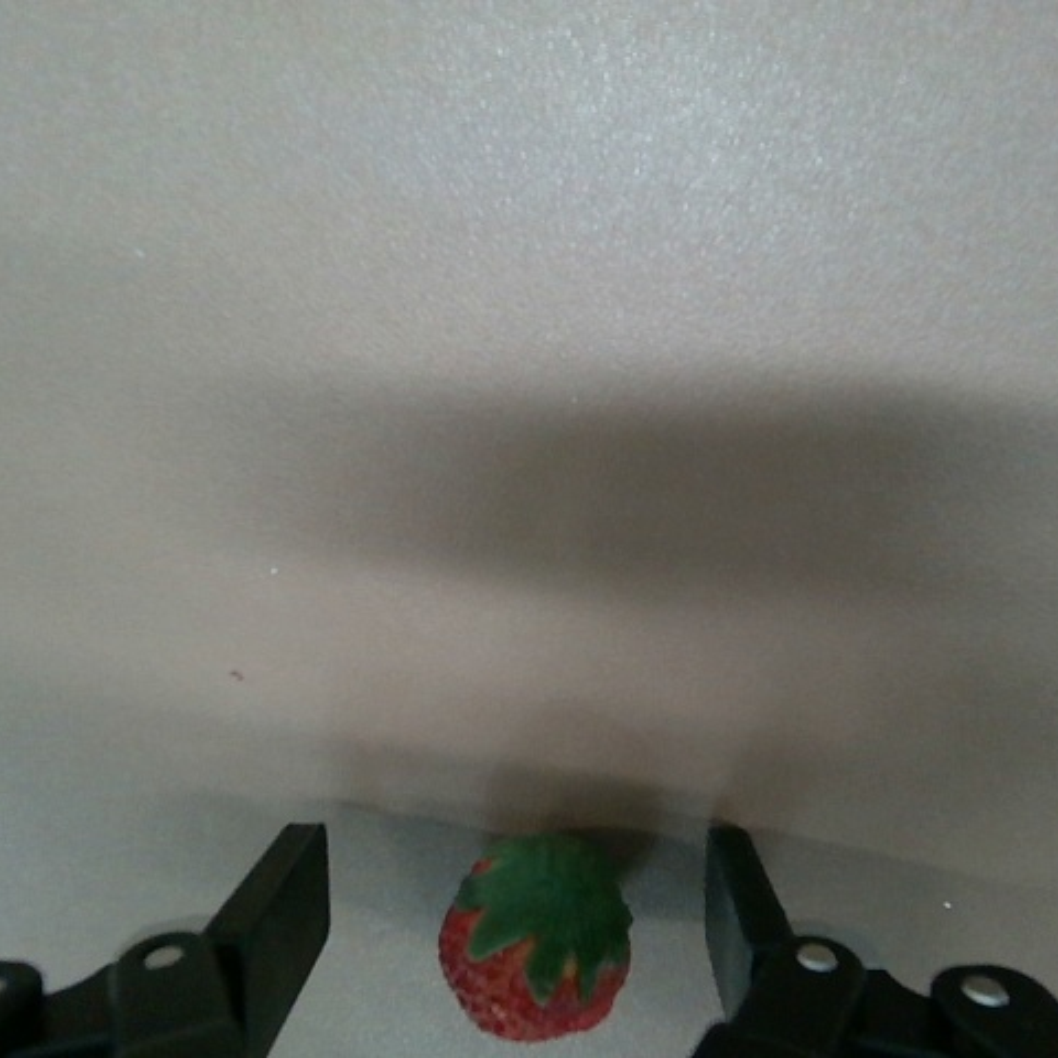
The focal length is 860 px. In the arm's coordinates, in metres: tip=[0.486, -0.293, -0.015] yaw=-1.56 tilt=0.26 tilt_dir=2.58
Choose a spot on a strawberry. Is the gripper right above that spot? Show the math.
Strawberry: pixel (534, 935)
Going straight down, the gripper lands at: (515, 861)
Error right in the picture: about 0.010 m
Error up in the picture: about 0.015 m (as if seen from straight overhead; perspective puts the point's pixel below the landing spot)
Picture right, in the arm's axes = (cos(yaw), sin(yaw)) = (cos(-1.56), sin(-1.56)) = (0.011, -1.000)
Picture up, in the arm's axes = (-sin(yaw), cos(yaw)) = (1.000, 0.011)
Move = error right * picture right + error up * picture up = 0.010 * (0.011, -1.000) + 0.015 * (1.000, 0.011) = (0.015, -0.010) m
New position = tip + move = (0.486, -0.293) + (0.015, -0.010) = (0.501, -0.303) m
Distance to move = sqrt(0.015^2 + (-0.010)^2) = 0.018 m
Lined up (within 0.02 m)? 0.018 < 0.02, so yes
